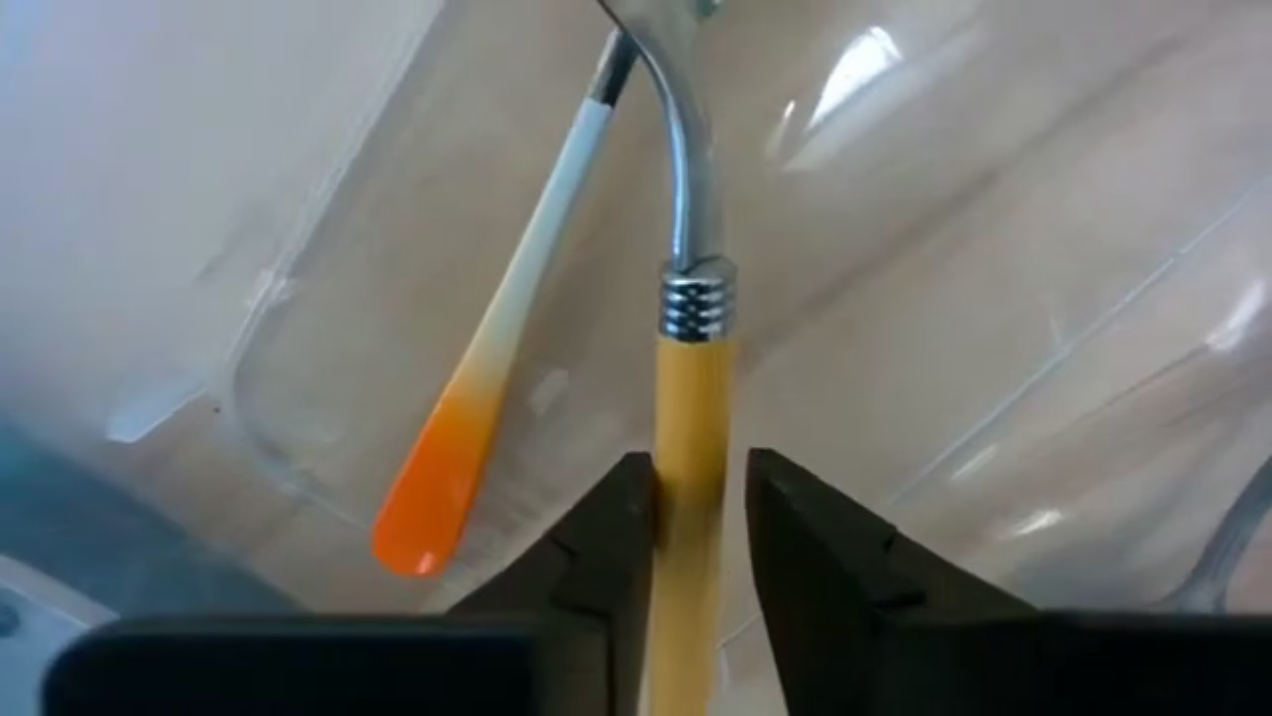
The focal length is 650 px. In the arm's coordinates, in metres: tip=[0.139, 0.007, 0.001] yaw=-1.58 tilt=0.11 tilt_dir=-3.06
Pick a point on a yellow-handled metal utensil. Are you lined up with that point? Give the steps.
Yellow-handled metal utensil: pixel (692, 388)
Going straight down, the gripper lands at: (701, 476)
Error right in the image ≈ -0.003 m
Error up in the image ≈ 0.021 m
Image right, in the arm's axes = (cos(yaw), sin(yaw)) = (cos(-1.58), sin(-1.58)) = (-0.009, -1.000)
Image up, in the arm's axes = (-sin(yaw), cos(yaw)) = (1.000, -0.009)
Move = error right × image right + error up × image up = -0.003 × (-0.009, -1.000) + 0.021 × (1.000, -0.009) = (0.021, 0.003) m
Goal = tip + move = (0.139, 0.007) + (0.021, 0.003) = (0.160, 0.010) m
Distance to move = √(0.021² + 0.003²) = 0.021 m
Lined up (within 0.02 m)? 0.021 ≥ 0.02, so no
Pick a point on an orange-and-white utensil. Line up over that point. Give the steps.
Orange-and-white utensil: pixel (497, 341)
Going straight down, the gripper lands at: (701, 476)
Error right in the image ≈ -0.035 m
Error up in the image ≈ 0.020 m
Image right, in the arm's axes = (cos(yaw), sin(yaw)) = (cos(-1.58), sin(-1.58)) = (-0.009, -1.000)
Image up, in the arm's axes = (-sin(yaw), cos(yaw)) = (1.000, -0.009)
Move = error right × image right + error up × image up = -0.035 × (-0.009, -1.000) + 0.020 × (1.000, -0.009) = (0.020, 0.035) m
Goal = tip + move = (0.139, 0.007) + (0.020, 0.035) = (0.159, 0.042) m
Distance to move = √(0.020² + 0.035²) = 0.040 m
Lined up already (within 0.02 m)? 0.040 ≥ 0.02, so no
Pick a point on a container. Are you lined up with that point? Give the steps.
Container: pixel (299, 388)
Going straight down, the gripper lands at: (701, 476)
Error right in the image ≈ -0.074 m
Error up in the image ≈ 0.008 m
Image right, in the arm's axes = (cos(yaw), sin(yaw)) = (cos(-1.58), sin(-1.58)) = (-0.009, -1.000)
Image up, in the arm's axes = (-sin(yaw), cos(yaw)) = (1.000, -0.009)
Move = error right × image right + error up × image up = -0.074 × (-0.009, -1.000) + 0.008 × (1.000, -0.009) = (0.009, 0.074) m
Goal = tip + move = (0.139, 0.007) + (0.009, 0.074) = (0.148, 0.081) m
Distance to move = √(0.009² + 0.074²) = 0.075 m
Lined up (within 0.02 m)? 0.075 ≥ 0.02, so no
